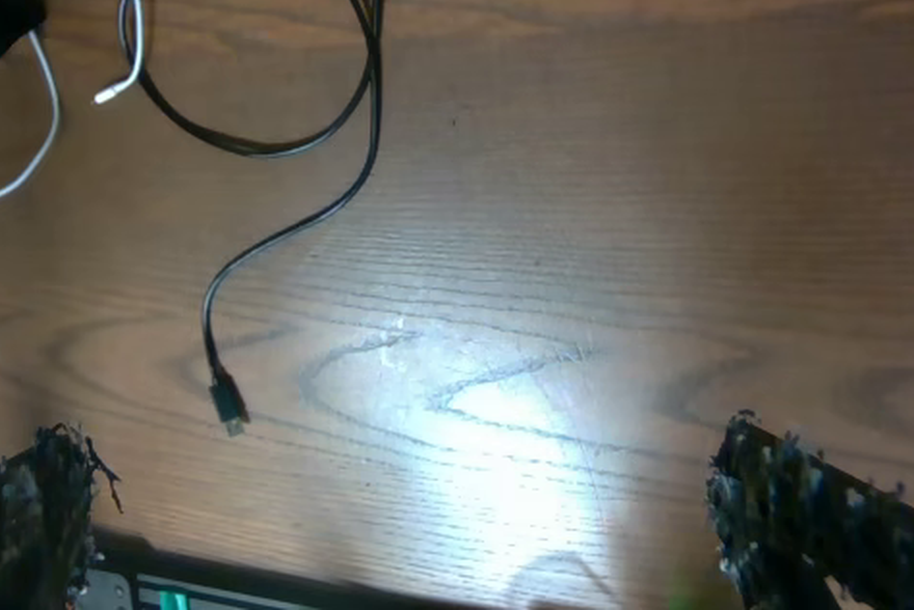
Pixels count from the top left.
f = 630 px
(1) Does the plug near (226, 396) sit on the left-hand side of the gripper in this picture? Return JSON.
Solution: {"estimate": true}
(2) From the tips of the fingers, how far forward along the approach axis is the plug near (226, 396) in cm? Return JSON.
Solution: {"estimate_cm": 29}
